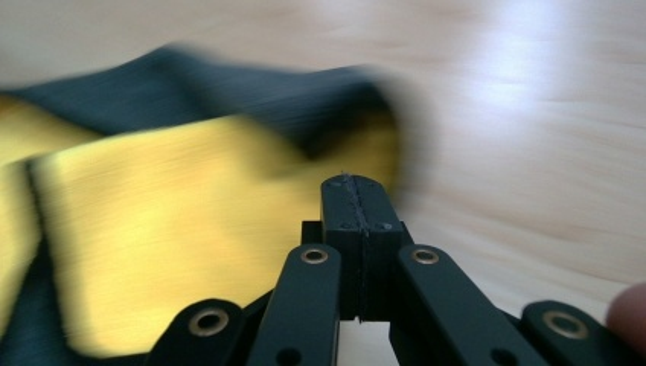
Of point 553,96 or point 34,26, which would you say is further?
point 34,26

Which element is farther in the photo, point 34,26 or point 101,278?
point 34,26

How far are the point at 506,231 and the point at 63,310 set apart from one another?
21.1cm

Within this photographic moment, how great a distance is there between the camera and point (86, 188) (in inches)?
7.28

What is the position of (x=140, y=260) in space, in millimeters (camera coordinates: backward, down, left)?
(-164, 39, 91)

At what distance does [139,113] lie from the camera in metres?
0.219

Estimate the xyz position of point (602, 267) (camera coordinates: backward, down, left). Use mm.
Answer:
(-154, 40, -131)

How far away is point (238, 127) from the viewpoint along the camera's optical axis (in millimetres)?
203

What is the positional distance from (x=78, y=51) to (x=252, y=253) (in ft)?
0.723

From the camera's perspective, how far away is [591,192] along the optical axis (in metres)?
0.176

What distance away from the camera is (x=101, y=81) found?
23.3cm

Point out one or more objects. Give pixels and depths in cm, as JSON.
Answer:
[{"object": "cloth", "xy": [191, 229], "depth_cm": 17.2}]

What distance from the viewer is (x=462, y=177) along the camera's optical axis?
0.183 m

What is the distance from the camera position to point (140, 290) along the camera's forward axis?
153 millimetres

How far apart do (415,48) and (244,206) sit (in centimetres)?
17.3

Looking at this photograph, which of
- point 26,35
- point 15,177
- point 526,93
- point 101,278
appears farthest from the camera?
point 26,35

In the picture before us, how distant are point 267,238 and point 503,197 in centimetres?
12.6

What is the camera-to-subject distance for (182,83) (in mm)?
232
